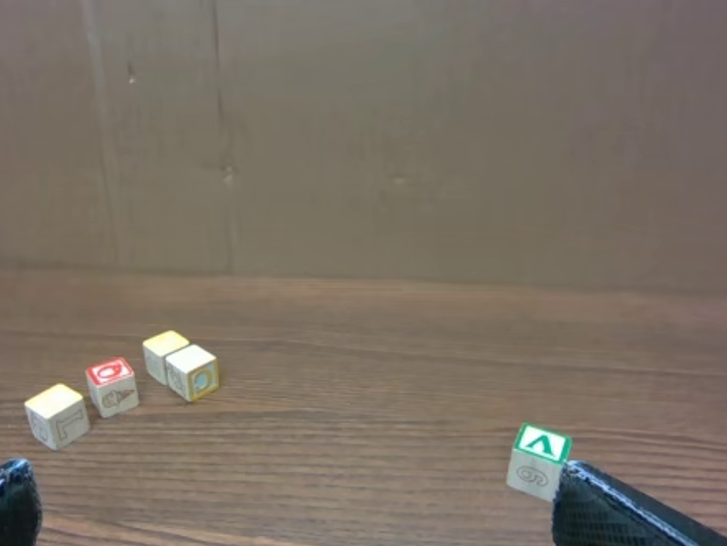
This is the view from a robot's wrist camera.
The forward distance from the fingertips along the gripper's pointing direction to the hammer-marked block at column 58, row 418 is 22.8 cm.
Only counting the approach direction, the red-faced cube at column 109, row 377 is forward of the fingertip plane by 27.0 cm.
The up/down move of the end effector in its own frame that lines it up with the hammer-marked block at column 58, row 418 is 16.2 cm down.
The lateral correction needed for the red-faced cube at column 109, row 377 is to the left.
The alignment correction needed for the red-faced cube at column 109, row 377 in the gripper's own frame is 14.2 cm left and 15.5 cm down.
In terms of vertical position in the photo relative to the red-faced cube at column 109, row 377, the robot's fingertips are further down.
